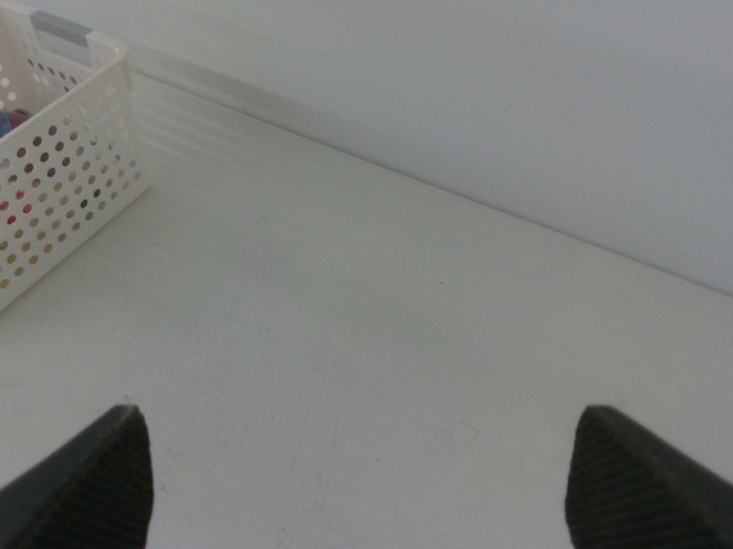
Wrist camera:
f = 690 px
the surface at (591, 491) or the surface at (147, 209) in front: The surface at (591, 491)
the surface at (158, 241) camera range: 62.4 centimetres
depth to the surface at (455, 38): 56.0 centimetres
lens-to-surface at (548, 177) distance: 61.0 centimetres
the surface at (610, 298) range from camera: 59.1 centimetres
